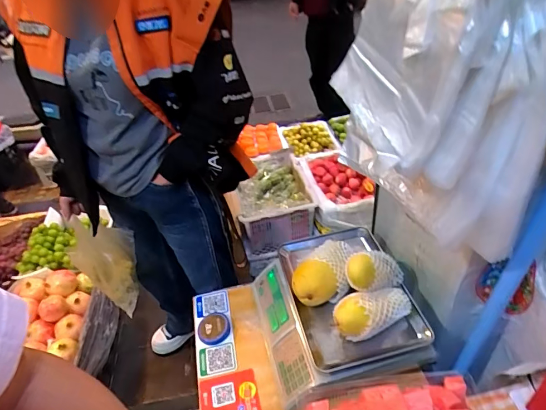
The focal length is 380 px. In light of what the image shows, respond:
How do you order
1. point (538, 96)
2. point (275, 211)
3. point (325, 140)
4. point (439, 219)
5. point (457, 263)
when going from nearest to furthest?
point (538, 96)
point (439, 219)
point (457, 263)
point (275, 211)
point (325, 140)

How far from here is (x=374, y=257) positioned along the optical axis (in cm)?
77.7

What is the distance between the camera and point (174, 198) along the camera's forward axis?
96.8 centimetres

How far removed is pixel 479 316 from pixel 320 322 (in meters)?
0.34

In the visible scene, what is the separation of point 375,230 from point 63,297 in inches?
46.20

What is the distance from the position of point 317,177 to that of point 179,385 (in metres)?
1.02

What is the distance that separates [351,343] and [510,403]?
277 millimetres

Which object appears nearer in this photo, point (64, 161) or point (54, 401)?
point (54, 401)

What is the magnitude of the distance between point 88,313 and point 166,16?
3.717ft

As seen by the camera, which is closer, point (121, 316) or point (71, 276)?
point (71, 276)

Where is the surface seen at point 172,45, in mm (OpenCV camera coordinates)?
(-206, -329, 794)

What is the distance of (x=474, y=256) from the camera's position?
69.2cm

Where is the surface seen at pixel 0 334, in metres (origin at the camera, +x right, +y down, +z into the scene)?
(-0.216, 0.103, 0.305)

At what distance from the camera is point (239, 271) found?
1426 mm

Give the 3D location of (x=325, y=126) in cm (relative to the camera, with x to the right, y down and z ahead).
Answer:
(29.3, -43.6, 214.6)

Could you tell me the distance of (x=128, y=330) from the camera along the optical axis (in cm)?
174.0

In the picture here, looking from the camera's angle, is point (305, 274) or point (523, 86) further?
point (305, 274)

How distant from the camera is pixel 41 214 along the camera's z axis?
6.688 feet

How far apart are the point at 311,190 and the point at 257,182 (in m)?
0.23

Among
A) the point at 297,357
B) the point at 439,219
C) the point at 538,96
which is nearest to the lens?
the point at 538,96

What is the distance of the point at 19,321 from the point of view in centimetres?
32.7

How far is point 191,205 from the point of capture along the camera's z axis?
100.0 centimetres

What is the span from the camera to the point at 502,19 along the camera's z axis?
41.7 centimetres
